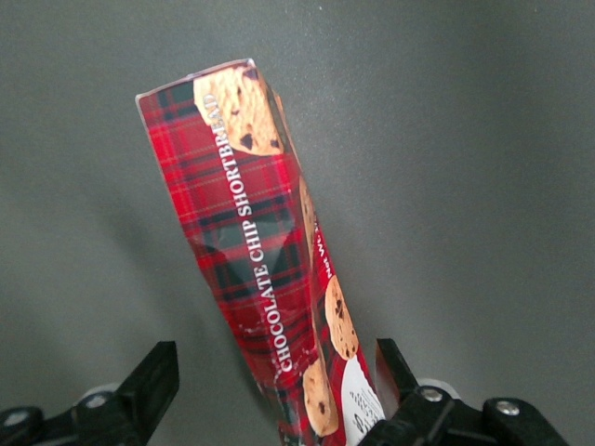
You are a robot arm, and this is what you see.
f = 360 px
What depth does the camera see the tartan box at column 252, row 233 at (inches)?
Roughly 4.6 inches from the viewpoint.
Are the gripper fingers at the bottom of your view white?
No, they're black.
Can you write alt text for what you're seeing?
A packaged snack lies on a plain grey surface between two gripper fingers.
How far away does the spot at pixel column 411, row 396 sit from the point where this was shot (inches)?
Estimated at 4.1 inches.
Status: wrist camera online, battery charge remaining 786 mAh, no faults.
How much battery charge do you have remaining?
I have 786 mAh of battery charge remaining.
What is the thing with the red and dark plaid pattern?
It is a package of chocolate chip shortbread.
